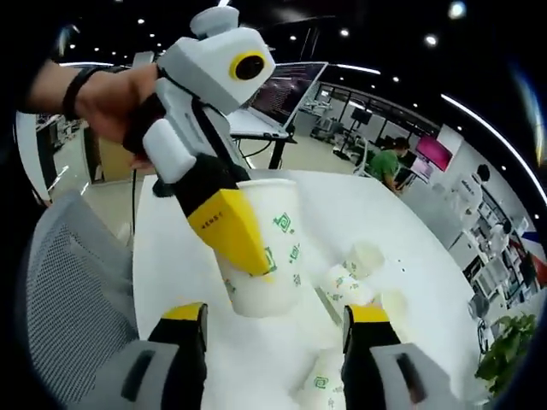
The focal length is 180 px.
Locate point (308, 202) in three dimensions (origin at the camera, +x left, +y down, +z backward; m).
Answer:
(-0.097, -0.041, -0.517)

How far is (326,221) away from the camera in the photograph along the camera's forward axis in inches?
18.57

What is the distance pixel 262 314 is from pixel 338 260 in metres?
0.310

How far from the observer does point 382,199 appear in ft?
2.519

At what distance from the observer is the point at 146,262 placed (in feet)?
0.771

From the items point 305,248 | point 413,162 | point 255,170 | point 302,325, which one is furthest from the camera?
point 413,162

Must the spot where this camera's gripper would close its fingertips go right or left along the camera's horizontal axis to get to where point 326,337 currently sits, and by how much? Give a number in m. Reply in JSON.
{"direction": "right", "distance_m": 0.070}

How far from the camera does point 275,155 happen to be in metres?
0.652

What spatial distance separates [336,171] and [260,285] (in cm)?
322.1

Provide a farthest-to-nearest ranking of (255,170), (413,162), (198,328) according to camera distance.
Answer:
(413,162), (255,170), (198,328)

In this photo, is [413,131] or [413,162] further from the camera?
[413,131]

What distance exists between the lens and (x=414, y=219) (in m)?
0.748

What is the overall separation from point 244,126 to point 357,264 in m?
0.424

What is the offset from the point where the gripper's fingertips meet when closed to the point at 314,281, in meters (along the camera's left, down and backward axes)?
(-0.063, 0.065, -0.184)

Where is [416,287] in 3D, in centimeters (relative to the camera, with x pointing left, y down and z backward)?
(-40.7, 20.3, -36.4)

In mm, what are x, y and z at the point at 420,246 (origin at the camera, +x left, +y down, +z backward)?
(-594, 121, -548)

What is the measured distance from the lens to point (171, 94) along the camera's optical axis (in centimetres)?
7.3

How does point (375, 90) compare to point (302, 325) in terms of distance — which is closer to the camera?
point (302, 325)

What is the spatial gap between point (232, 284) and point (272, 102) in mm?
572

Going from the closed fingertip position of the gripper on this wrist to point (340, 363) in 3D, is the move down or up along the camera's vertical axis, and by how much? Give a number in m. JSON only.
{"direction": "down", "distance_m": 0.127}

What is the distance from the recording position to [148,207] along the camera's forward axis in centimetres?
32.4

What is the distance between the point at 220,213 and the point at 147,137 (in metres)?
0.055

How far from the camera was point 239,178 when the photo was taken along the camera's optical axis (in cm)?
11.3

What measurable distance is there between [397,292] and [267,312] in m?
0.253

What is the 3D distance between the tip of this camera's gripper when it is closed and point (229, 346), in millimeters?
150

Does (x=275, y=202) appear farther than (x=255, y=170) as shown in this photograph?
No

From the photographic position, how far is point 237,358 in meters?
0.176
